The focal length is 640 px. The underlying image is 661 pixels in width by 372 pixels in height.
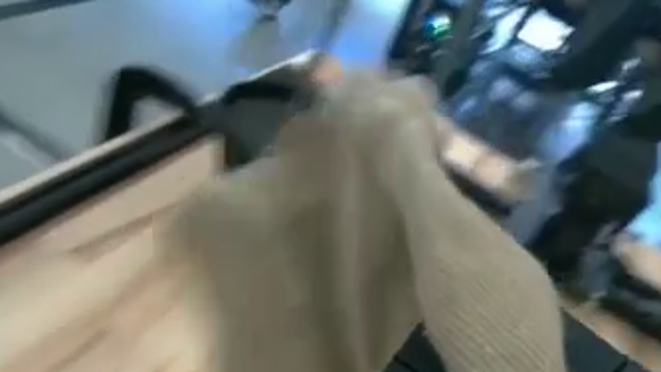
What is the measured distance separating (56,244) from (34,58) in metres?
1.79

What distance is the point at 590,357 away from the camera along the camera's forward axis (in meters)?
0.07

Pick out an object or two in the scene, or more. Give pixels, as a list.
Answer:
- folded band (507, 367)

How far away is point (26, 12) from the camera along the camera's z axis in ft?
7.51

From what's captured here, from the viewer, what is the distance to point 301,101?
58.6 cm

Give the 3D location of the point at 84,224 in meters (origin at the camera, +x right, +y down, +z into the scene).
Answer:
(-0.185, 0.030, 0.527)

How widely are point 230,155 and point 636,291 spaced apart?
45.1cm

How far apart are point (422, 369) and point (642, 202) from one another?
576 millimetres

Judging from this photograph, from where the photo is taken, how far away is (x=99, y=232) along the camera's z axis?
0.53 meters

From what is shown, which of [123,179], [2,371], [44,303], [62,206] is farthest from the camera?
[123,179]

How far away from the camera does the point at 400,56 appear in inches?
101.23

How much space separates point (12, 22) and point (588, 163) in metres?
2.10

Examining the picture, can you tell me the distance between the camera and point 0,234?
488 mm

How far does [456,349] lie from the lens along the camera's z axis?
0.243 feet

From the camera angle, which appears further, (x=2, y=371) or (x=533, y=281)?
(x=2, y=371)

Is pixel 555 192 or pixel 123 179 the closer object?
pixel 123 179

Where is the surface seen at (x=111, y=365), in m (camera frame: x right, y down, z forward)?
(-0.138, 0.116, 0.441)

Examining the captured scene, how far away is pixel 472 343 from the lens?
76mm
